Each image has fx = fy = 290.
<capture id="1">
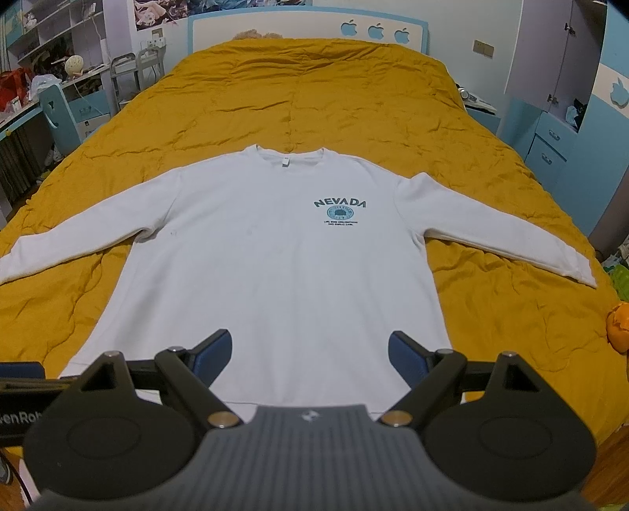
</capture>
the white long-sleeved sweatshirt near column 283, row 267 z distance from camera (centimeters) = 44
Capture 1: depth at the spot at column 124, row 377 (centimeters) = 6
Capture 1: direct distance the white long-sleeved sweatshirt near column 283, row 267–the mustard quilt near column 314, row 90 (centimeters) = 104
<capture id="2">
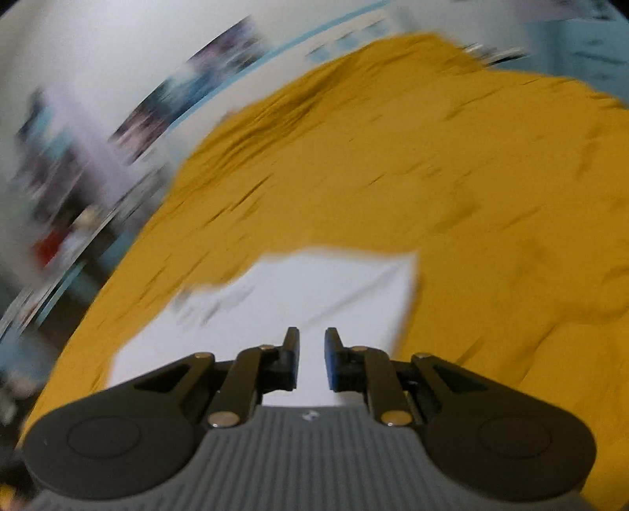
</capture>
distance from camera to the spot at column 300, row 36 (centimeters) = 122
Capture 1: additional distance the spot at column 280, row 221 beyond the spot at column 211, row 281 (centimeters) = 10
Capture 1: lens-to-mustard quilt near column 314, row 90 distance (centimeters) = 114
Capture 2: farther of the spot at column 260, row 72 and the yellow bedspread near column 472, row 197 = spot at column 260, row 72
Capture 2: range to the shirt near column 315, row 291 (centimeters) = 33
